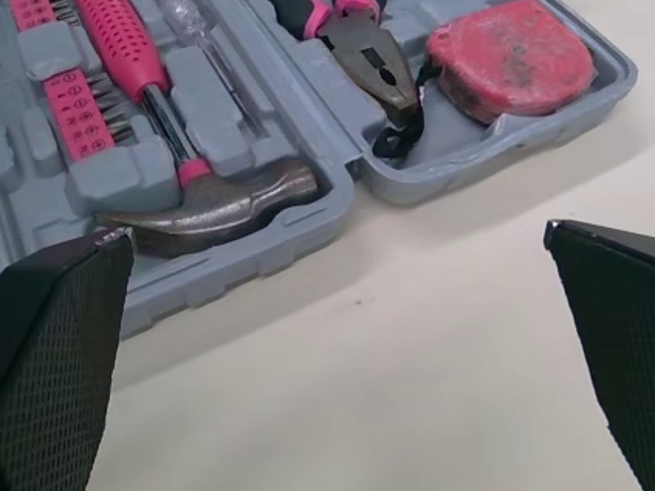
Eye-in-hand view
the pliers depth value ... 25.5 cm
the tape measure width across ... 5.9 cm
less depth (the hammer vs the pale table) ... The pale table
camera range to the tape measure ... 24.2 cm
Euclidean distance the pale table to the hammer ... 17.3 cm
